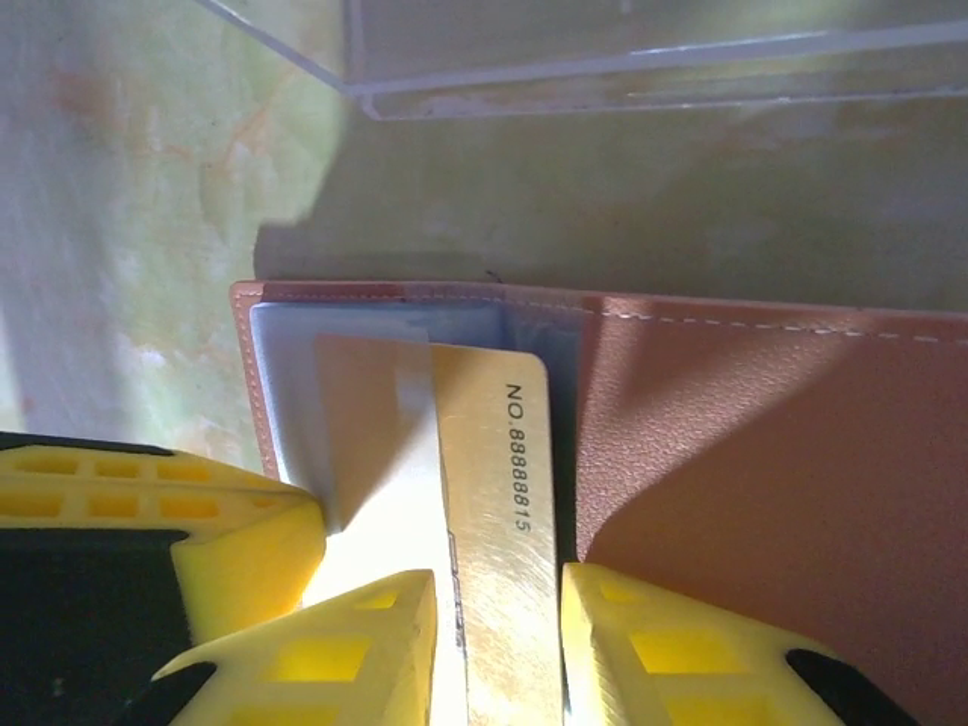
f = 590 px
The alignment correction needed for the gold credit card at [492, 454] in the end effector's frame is 0.1 cm left and 2.1 cm up.
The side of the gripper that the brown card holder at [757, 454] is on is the right.
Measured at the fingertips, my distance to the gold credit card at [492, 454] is 2.2 cm.
